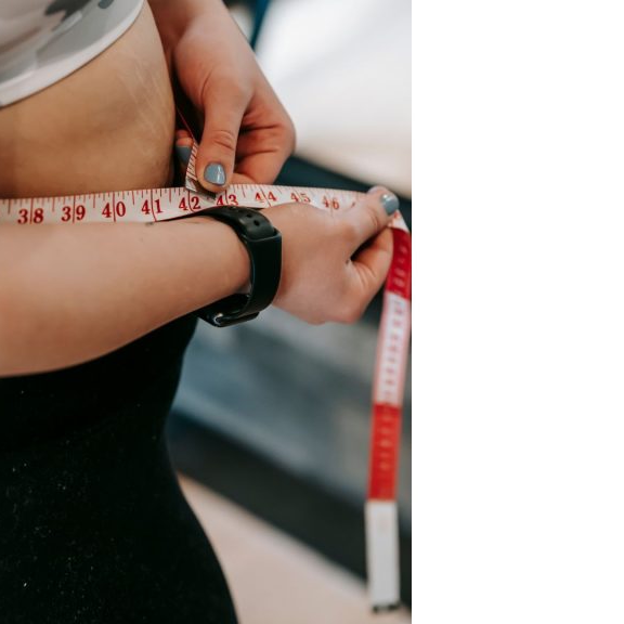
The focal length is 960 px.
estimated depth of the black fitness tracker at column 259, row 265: 0.553 meters
